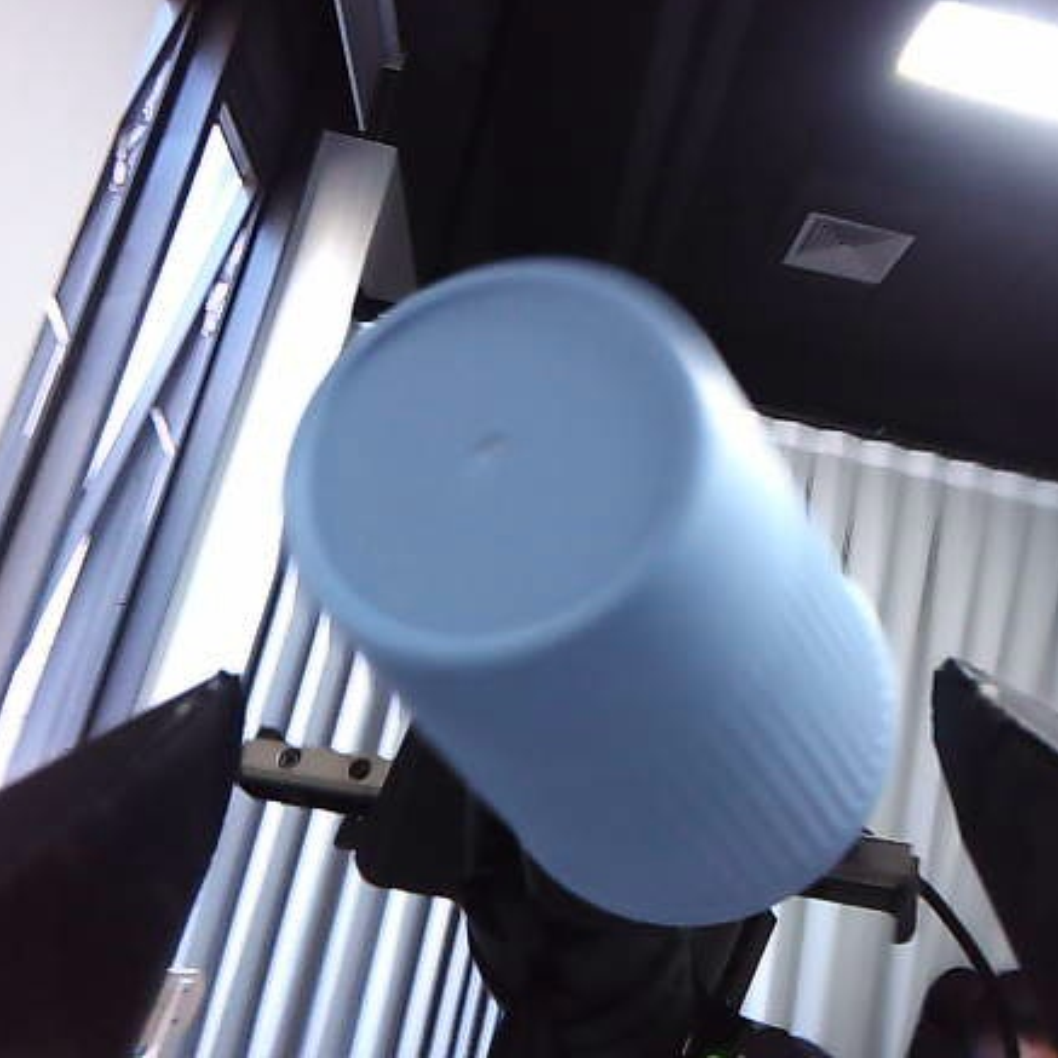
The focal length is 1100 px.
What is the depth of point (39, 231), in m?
1.482
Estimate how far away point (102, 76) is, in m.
1.535
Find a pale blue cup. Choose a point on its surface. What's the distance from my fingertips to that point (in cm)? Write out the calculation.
Where the fingertips would meet: at (588, 700), depth ≈ 13.3 cm
Pale blue cup: at (548, 514), depth ≈ 12.0 cm
Forward = object depth - fingertip depth = 12.0 - 13.3 = -1.3 cm
Right of the fingertips ≈ -0.4 cm
Down from the fingertips ≈ -2.3 cm
Straight-line distance = √(forward² + right² + down²) = √((-1.3)² + (-0.4)² + (-2.3)²) = 2.7 cm
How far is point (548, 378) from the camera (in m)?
0.128
